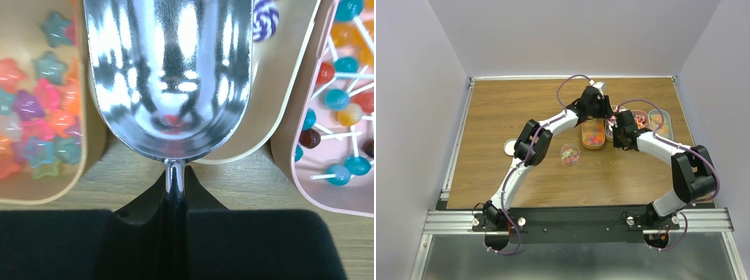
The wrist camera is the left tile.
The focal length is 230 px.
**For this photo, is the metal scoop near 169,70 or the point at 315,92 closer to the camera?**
The metal scoop near 169,70, I think.

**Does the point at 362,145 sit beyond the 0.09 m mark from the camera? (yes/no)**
Yes

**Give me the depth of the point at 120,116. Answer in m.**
0.099 m from the camera.

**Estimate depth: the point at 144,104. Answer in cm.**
Close to 9.8 cm.

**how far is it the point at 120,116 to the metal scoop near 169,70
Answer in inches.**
Estimated: 1.1 in.

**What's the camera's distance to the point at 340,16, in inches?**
Close to 5.2 in.

